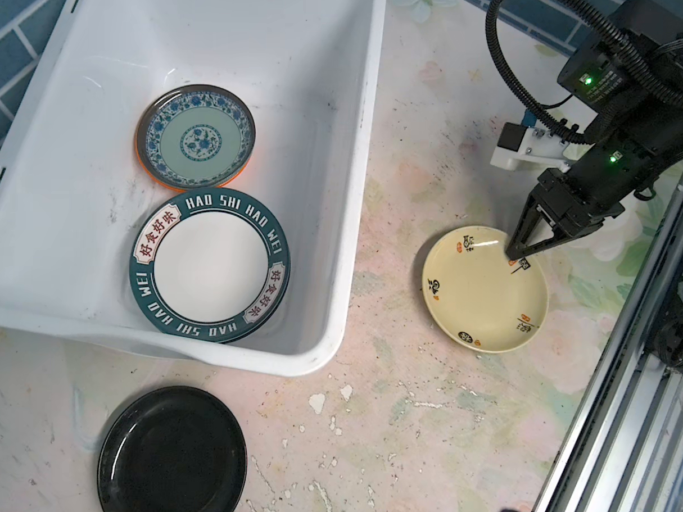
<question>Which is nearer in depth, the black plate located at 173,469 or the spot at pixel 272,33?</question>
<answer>black plate located at 173,469</answer>
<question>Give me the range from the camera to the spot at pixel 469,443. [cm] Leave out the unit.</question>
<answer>41.0</answer>
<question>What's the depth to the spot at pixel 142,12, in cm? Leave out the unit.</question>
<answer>46.0</answer>
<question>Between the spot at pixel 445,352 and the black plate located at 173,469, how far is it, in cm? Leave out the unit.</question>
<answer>32.4</answer>
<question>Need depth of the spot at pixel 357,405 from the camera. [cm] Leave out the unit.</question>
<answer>40.9</answer>
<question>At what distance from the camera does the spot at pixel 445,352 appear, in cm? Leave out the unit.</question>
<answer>44.7</answer>
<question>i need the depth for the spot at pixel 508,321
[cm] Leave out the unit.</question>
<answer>47.3</answer>
